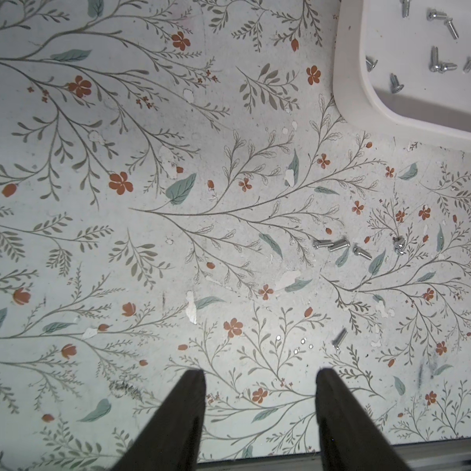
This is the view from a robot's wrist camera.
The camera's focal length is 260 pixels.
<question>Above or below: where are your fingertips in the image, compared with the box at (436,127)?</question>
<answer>In the image, the fingertips are below the box at (436,127).</answer>
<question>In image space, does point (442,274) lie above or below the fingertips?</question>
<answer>Point (442,274) appears above the fingertips in the image.</answer>
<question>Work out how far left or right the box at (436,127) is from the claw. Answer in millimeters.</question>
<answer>Something like 144mm to the right.</answer>
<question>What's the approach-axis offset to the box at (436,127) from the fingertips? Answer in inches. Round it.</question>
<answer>Around 7in to go.</answer>
